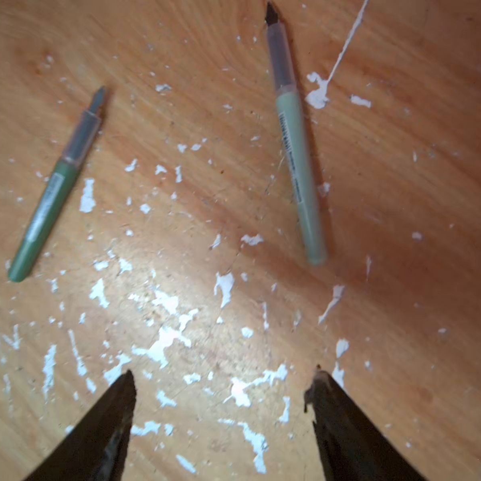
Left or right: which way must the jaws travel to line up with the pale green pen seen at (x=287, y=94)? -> Right
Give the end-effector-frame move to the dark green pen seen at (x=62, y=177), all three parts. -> Left: 9.4 centimeters, up: 4.6 centimeters, forward: 8.9 centimeters
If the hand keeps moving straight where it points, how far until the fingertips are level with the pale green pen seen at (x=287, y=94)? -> About 7.9 centimeters
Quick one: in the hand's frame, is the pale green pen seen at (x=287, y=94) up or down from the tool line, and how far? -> Up: 8.6 centimeters
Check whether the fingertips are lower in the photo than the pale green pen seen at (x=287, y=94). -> Yes
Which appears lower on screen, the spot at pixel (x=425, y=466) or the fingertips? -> The spot at pixel (x=425, y=466)
